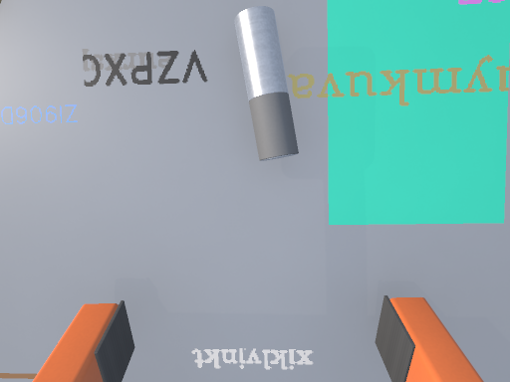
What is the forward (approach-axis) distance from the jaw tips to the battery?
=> 2.5 centimeters
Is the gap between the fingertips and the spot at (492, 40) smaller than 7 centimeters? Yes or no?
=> no
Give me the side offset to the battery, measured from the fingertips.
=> 0.4 centimeters to the right
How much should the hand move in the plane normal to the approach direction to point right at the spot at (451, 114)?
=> 7.2 centimeters to the right, 6.8 centimeters up
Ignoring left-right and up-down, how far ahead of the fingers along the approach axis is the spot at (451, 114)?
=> 3.1 centimeters
